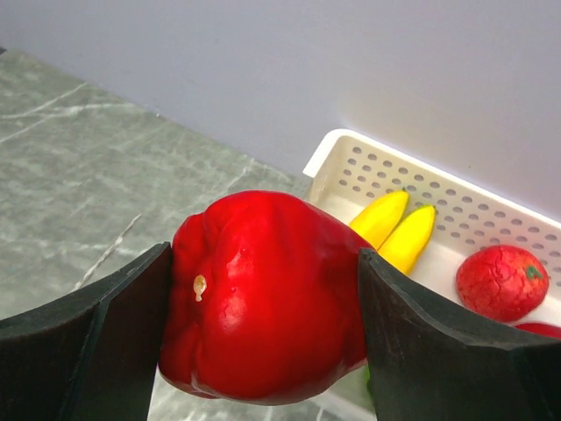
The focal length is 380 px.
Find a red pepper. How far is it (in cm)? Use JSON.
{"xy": [254, 316], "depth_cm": 10.2}
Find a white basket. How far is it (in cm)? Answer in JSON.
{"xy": [446, 189], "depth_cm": 33.0}
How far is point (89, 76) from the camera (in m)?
0.443
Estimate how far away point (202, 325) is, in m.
0.109
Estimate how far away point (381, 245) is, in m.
0.336
